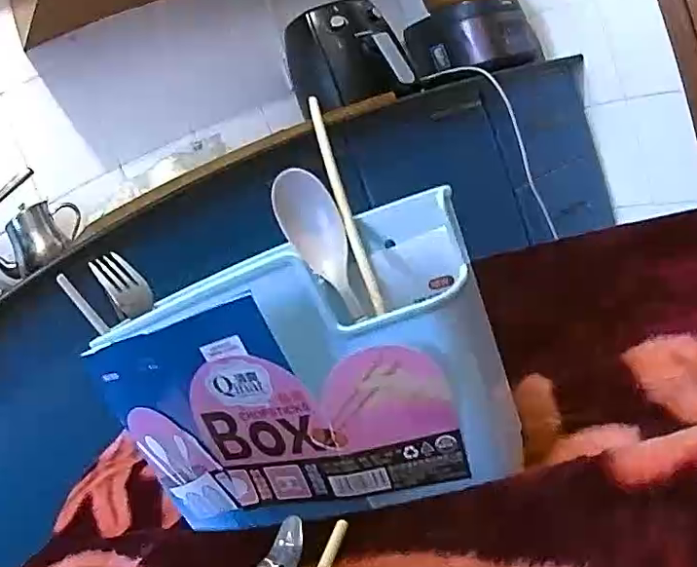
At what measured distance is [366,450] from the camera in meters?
0.237

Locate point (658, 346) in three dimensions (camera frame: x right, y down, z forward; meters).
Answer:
(0.151, 0.026, 0.265)

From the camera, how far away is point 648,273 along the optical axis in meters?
0.360

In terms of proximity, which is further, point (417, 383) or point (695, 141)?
point (695, 141)

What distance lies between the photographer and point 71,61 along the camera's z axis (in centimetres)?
123.2

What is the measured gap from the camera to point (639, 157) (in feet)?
4.649

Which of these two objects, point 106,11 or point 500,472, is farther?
point 106,11

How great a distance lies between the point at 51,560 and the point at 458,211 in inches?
39.06

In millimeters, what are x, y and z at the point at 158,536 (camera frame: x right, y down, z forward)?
(-116, 136, 313)

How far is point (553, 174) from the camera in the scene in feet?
4.516

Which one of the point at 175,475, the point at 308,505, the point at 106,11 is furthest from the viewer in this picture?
the point at 106,11

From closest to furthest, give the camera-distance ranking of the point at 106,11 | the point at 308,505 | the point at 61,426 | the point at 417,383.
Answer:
the point at 417,383 → the point at 308,505 → the point at 61,426 → the point at 106,11

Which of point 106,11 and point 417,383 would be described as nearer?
point 417,383

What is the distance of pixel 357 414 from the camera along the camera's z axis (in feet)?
0.760

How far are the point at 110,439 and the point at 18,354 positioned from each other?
0.180m

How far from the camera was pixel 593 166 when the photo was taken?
147.7 cm

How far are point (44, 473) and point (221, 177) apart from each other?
0.487 metres

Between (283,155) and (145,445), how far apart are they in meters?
0.733

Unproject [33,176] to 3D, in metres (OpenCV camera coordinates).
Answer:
(-0.700, -0.274, 1.183)

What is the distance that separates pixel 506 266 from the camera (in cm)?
49.4

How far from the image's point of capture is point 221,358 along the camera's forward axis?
235 mm

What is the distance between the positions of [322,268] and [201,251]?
0.633m

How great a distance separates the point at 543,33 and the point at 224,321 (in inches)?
60.32
